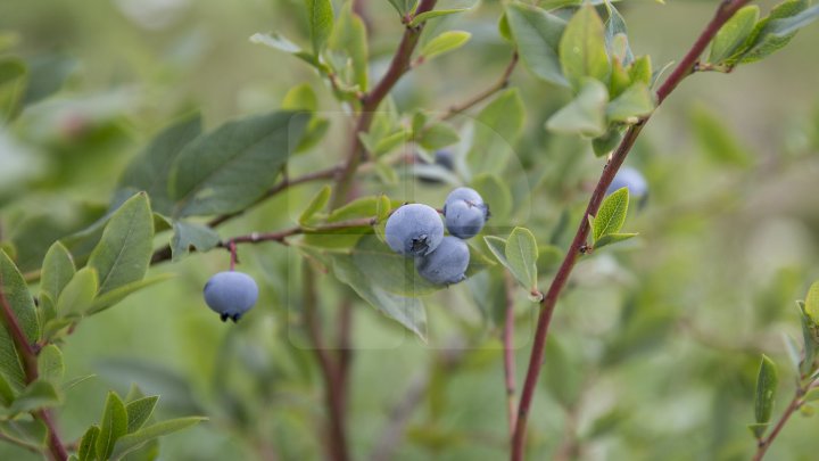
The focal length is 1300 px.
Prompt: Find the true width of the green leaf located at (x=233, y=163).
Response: Approx. 20mm.

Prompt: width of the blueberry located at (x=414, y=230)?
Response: Approx. 12mm.

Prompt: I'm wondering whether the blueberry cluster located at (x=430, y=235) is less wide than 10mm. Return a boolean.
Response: False

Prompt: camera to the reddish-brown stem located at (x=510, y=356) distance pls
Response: Approx. 322mm.

